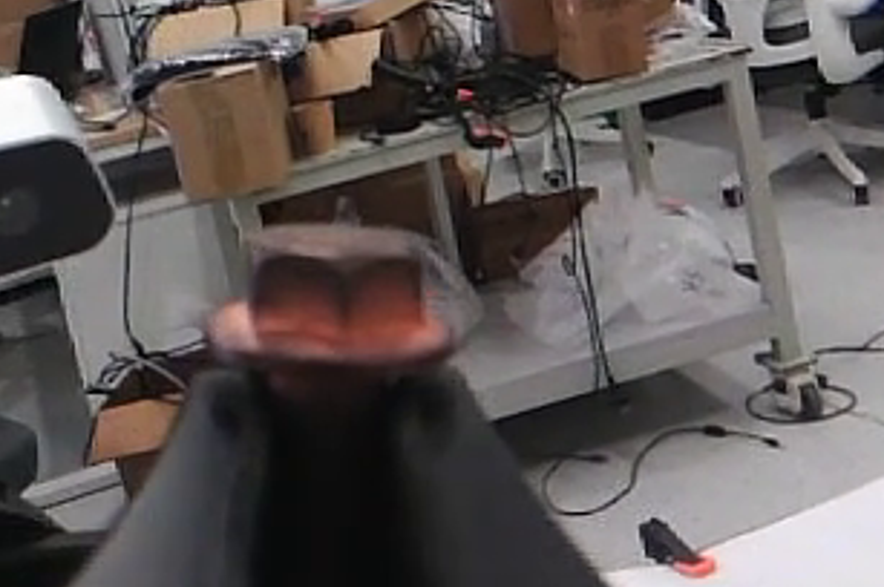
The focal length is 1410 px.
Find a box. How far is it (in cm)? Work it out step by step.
Position in the image: (226, 116)
Edge pixels: (214, 70), (244, 193)
Size in pixels = √((244 − 214)² + (193 − 70)²) = 127 px
Real size ≈ 20.8 cm
Distance from the camera = focal length × real size ÷ size in pixels = 1410 × 20.8 ÷ 127 = 230.9 cm
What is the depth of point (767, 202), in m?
2.597
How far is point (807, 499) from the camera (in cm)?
224.8
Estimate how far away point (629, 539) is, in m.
2.256
